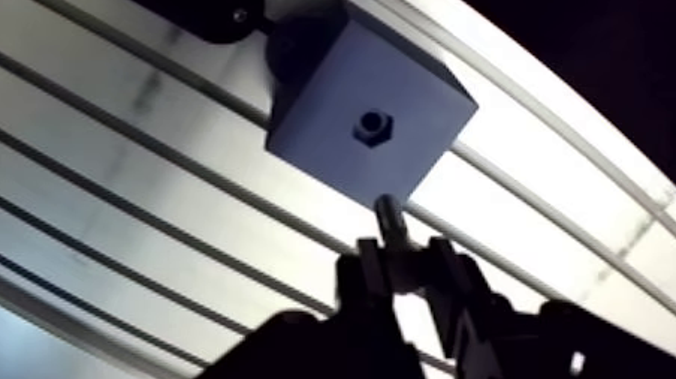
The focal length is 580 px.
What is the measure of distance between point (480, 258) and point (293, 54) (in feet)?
0.630

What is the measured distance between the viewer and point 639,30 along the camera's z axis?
31.9cm

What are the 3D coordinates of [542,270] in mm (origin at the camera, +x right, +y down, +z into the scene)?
(149, 58, 398)

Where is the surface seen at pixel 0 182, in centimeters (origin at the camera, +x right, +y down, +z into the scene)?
(-23.2, -0.6, 34.7)

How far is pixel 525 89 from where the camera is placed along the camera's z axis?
1.096 feet

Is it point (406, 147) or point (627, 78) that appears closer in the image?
point (406, 147)

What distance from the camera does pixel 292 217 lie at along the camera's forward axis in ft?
1.226

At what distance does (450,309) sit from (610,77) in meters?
0.259

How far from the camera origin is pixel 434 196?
0.366 metres

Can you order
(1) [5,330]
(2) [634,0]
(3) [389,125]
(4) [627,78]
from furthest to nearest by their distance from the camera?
(1) [5,330] → (4) [627,78] → (2) [634,0] → (3) [389,125]

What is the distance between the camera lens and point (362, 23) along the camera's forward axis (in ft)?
0.824

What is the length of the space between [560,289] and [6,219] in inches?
16.20

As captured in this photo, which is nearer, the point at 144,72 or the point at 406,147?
the point at 406,147

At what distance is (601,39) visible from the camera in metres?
0.322

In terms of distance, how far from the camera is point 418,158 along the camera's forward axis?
0.277 meters

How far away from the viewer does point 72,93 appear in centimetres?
32.6

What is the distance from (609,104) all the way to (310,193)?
0.671 ft

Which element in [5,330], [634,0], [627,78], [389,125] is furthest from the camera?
[5,330]

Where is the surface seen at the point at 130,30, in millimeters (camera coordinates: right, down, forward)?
(-118, -92, 307)

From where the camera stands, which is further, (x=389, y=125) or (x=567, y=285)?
(x=567, y=285)

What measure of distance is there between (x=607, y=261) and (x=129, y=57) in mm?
366

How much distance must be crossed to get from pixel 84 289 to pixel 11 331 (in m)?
0.081

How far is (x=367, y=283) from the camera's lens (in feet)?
0.481
